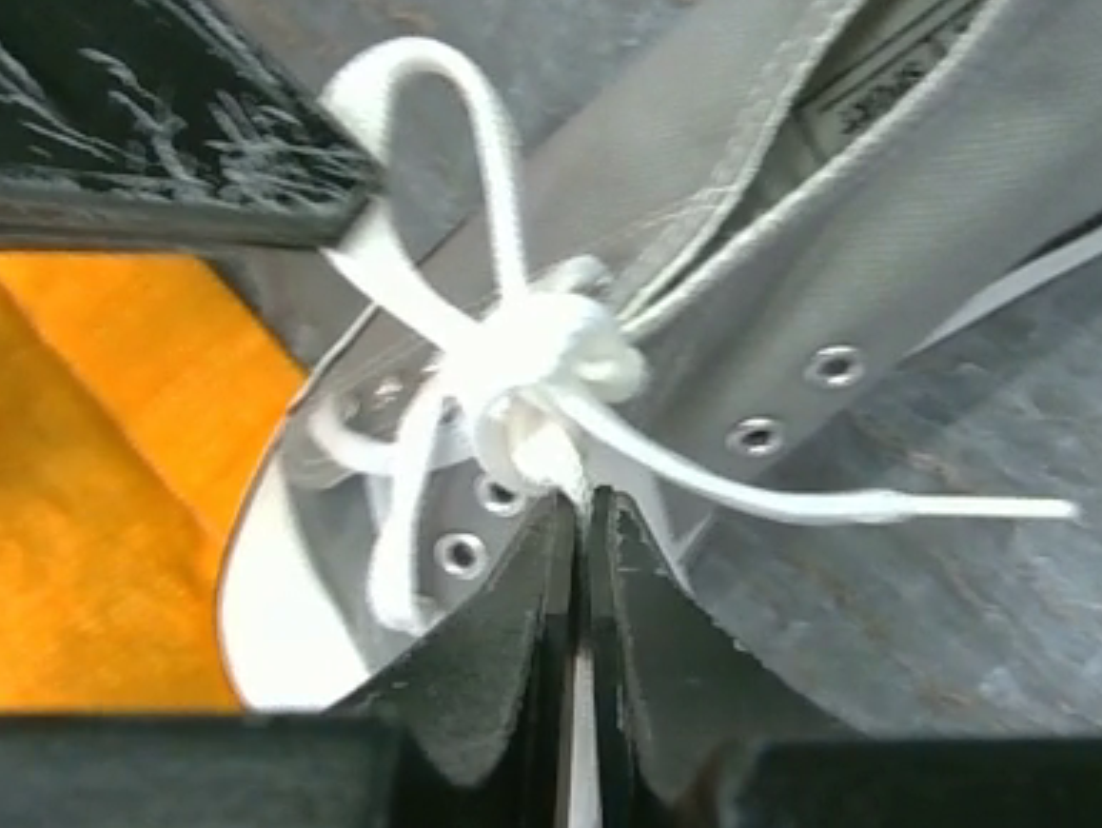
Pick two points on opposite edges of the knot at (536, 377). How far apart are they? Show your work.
Actual span ~ 2.7 cm
Edge pixels: (475, 457), (595, 301)
Span in pixels = sqrt((595 - 475)**2 + (457 - 301)**2) = 197 px
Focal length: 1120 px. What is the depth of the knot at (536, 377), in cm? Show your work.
Distance from the camera = focal length * actual span / span in pixels = 1120 * 2.7 / 197 = 15.4 cm
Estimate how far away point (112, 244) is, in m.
0.13
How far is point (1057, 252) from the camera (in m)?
0.16
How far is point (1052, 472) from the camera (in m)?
0.18
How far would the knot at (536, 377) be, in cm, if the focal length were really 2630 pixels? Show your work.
Distance from the camera = focal length * actual span / span in pixels = 2630 * 2.7 / 197 = 36.0 cm
